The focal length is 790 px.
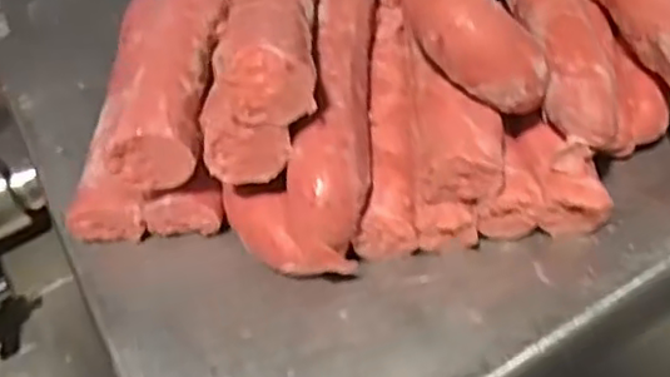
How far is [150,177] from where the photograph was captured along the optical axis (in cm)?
38.7

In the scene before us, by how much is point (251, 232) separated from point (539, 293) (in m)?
0.142

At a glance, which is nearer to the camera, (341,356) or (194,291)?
(341,356)

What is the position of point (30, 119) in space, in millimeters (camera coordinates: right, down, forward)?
(-183, -42, 505)

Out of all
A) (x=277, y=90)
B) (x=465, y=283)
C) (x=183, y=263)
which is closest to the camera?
(x=277, y=90)

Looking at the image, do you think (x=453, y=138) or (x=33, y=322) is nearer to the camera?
(x=453, y=138)

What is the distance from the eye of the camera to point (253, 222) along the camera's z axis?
15.32 inches

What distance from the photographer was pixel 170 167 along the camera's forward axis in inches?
15.11

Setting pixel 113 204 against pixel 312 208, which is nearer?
pixel 312 208

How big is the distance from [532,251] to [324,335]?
0.358ft

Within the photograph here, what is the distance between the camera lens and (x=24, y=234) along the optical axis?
53.9cm

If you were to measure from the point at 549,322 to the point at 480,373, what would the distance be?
0.132ft

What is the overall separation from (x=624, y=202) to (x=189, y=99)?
224mm

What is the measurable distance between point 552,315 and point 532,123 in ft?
0.311

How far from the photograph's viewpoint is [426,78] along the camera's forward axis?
0.371 m

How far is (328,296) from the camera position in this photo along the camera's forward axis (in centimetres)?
39.0

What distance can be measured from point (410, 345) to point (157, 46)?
0.197 metres

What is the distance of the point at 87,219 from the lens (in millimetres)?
415

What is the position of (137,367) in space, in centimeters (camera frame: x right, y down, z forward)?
(-9.1, 8.3, 38.4)

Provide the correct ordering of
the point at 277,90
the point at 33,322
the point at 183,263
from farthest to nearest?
the point at 33,322
the point at 183,263
the point at 277,90

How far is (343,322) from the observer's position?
1.249ft

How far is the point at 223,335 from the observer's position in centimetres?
38.8

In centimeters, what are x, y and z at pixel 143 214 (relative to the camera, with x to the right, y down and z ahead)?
(-9.6, 1.3, 41.5)
